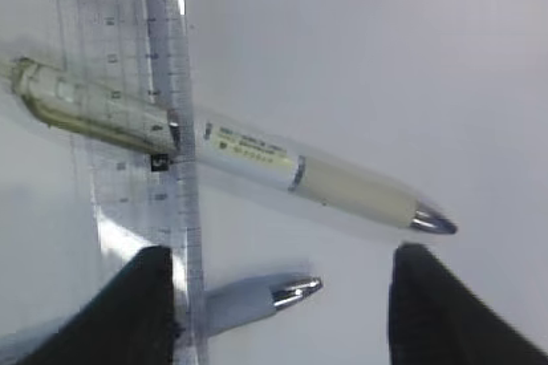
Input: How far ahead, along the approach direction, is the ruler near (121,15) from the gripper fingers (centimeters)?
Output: 8.5
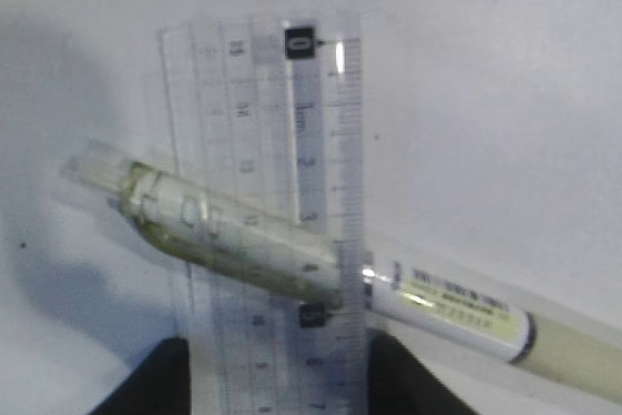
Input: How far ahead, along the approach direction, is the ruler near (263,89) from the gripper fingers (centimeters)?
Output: 0.5
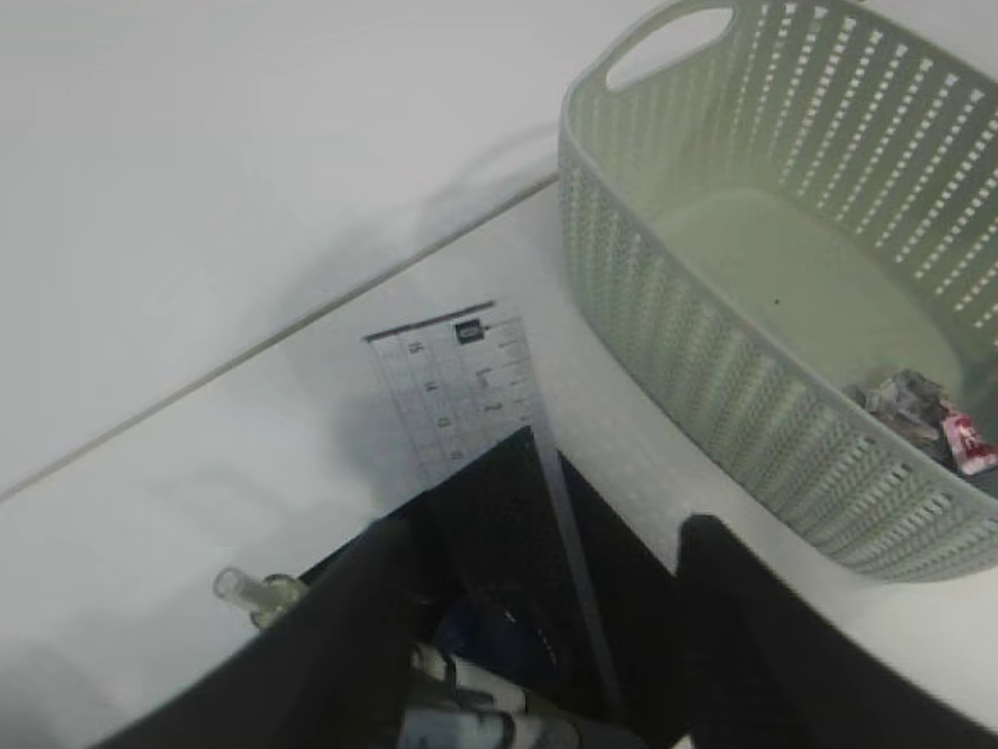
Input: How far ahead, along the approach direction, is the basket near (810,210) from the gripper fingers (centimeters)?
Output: 28.7
